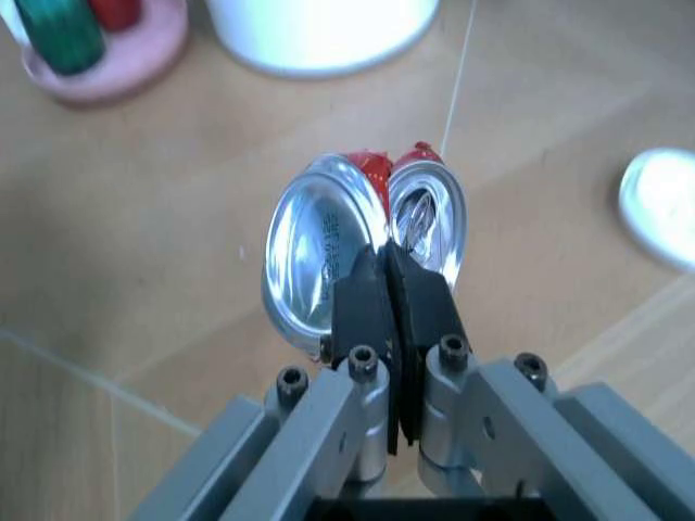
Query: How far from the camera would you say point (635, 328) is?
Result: 0.276 m
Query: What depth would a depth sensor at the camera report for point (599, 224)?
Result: 0.324 m
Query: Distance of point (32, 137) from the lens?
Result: 0.454 m
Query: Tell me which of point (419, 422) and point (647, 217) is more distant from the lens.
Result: point (647, 217)
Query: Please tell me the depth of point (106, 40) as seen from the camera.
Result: 0.511 m
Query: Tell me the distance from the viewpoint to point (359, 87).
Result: 0.450 m
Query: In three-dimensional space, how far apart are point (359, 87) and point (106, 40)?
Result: 0.383 m
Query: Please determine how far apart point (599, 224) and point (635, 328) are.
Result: 0.082 m
